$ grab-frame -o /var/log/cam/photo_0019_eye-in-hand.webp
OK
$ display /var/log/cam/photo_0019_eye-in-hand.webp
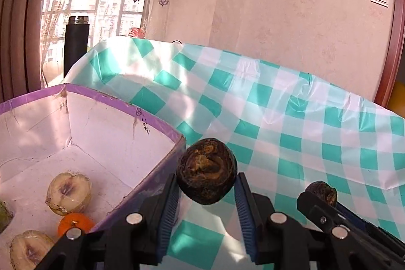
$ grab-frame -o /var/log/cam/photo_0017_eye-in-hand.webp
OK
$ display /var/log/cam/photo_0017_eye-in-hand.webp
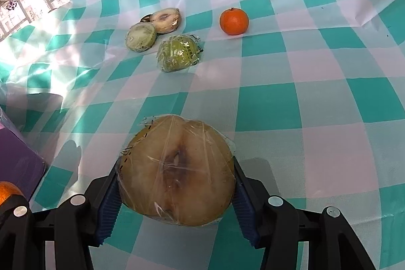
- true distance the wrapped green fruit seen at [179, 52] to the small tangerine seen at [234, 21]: 9 cm
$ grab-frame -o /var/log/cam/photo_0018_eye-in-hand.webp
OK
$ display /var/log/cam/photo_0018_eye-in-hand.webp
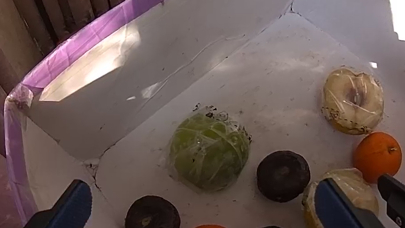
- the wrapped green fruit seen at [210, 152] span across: 6 cm
